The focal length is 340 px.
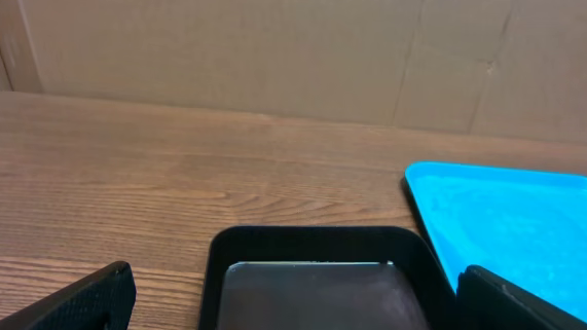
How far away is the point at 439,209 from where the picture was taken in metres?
0.403

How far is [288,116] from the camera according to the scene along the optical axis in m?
0.622

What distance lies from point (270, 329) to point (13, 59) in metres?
0.672

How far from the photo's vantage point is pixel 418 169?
46.4 cm

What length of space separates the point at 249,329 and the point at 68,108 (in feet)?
1.740

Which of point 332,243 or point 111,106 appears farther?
point 111,106

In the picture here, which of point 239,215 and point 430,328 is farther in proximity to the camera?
point 239,215

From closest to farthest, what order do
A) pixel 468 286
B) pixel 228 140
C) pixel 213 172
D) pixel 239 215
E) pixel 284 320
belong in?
1. pixel 468 286
2. pixel 284 320
3. pixel 239 215
4. pixel 213 172
5. pixel 228 140

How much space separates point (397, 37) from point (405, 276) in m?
0.401

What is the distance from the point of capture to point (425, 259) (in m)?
0.293

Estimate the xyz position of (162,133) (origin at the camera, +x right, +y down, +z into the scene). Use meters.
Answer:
(-0.205, -0.050, 0.526)

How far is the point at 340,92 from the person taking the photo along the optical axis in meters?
0.599

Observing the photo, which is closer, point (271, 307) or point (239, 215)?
point (271, 307)

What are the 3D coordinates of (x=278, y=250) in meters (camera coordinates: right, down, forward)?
(-0.014, 0.078, 0.305)

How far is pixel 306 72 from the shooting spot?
58.4 centimetres

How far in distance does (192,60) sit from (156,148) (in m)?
0.189

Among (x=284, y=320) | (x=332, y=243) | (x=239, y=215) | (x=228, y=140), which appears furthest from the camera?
(x=228, y=140)

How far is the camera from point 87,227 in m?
0.335

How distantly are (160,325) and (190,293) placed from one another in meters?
0.033

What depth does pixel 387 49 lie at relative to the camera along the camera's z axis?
1.834 ft

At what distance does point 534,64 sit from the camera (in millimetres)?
558

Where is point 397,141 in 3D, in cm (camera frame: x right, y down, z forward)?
(17.7, -4.0, 56.6)

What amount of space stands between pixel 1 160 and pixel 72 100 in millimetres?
218
